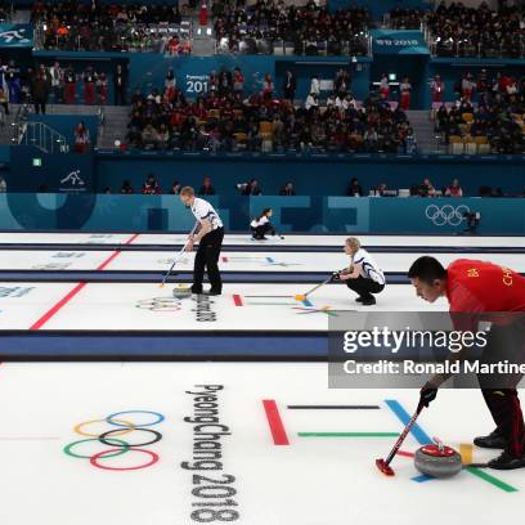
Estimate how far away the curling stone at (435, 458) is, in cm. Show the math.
Edge pixels: (413, 461), (462, 461)
Physical size ≈ 27.8 cm
Size in the image = 462 − 413 = 49 px
Focal length ≈ 760 px
Depth = focal length × physical size / size in the image = 760 × 27.8 / 49 = 431.2 cm
